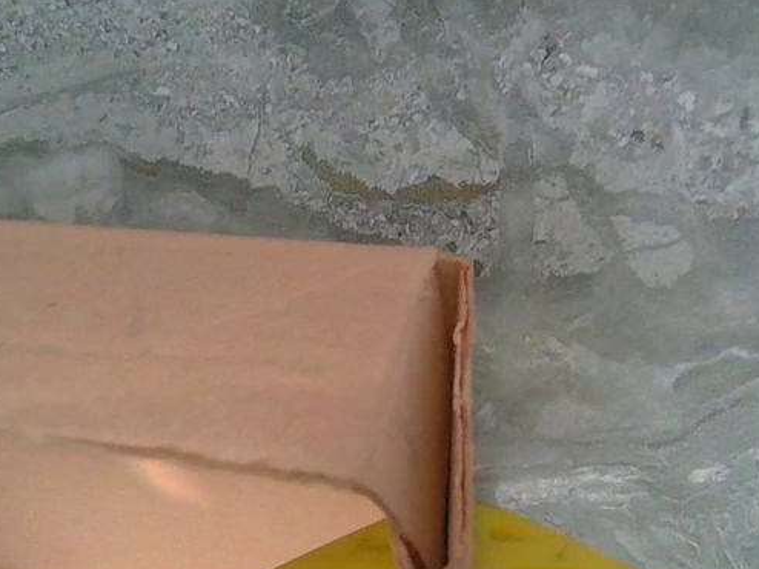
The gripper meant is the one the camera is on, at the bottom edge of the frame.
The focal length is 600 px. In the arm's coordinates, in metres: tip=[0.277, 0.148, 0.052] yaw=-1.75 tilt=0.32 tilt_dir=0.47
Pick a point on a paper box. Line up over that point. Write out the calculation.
Paper box: at (186, 360)
Where the gripper would land: (473, 443)
Offset right in the picture ≈ -0.032 m
Offset up in the picture ≈ 0.032 m
Picture right, in the arm's axes = (cos(yaw), sin(yaw)) = (cos(-1.75), sin(-1.75)) = (-0.178, -0.984)
Picture up, in the arm's axes = (-sin(yaw), cos(yaw)) = (0.984, -0.178)
Move = offset right * picture right + offset up * picture up = -0.032 * (-0.178, -0.984) + 0.032 * (0.984, -0.178) = (0.037, 0.026) m
New position = tip + move = (0.277, 0.148) + (0.037, 0.026) = (0.314, 0.174) m
Length of the move = sqrt(0.037^2 + 0.026^2) = 0.045 m
Lined up already (within 0.02 m)? 0.045 >= 0.02, so no
